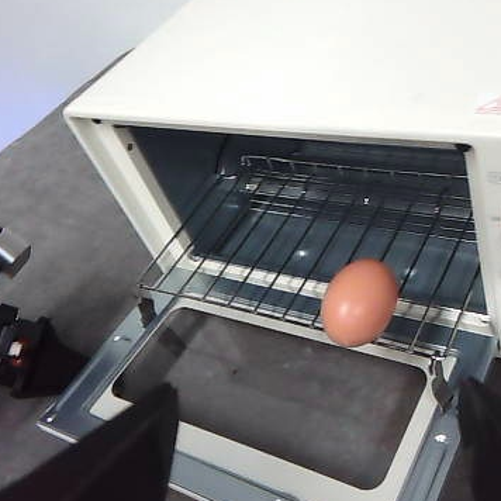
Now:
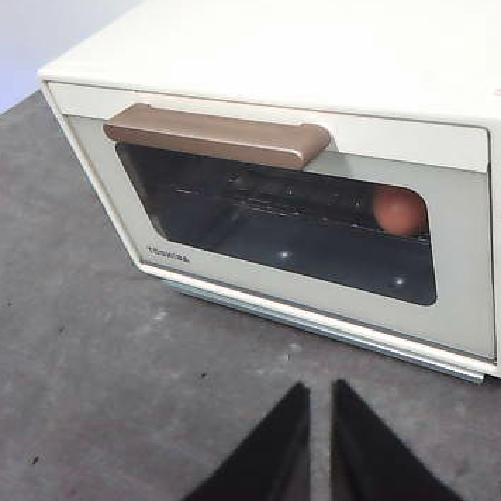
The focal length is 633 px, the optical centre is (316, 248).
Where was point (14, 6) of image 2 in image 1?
[24, 27]
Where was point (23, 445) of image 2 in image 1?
hidden
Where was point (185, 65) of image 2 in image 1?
[197, 96]
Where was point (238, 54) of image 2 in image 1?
[245, 82]
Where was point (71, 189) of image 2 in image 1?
[96, 204]
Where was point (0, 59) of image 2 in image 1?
[15, 78]
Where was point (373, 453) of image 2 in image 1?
on the gripper
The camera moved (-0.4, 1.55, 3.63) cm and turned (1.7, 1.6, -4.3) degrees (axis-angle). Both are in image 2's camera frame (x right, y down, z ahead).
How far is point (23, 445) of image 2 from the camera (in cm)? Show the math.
Same point in image 1: hidden, so can't triangulate
Estimated depth ≈ 44.0 cm
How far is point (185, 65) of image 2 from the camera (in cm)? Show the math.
Same point in image 1: (197, 96)
Lens distortion: small
Without the rotation = (197, 96) rotated by (-1.7, -1.6, 4.3) degrees = (191, 106)
Disparity in y = 106 - 65 = 41 px
Pixels from centre = 106 - 248 = -142 px
Depth = (focal length * move down - pixels from centre * move ahead) / disparity = (633 * 1.55 - (-142) * 3.63) / 41 = (981.15 - (-515.46)) / 41 = 1496.61 / 41 = 36.5 cm
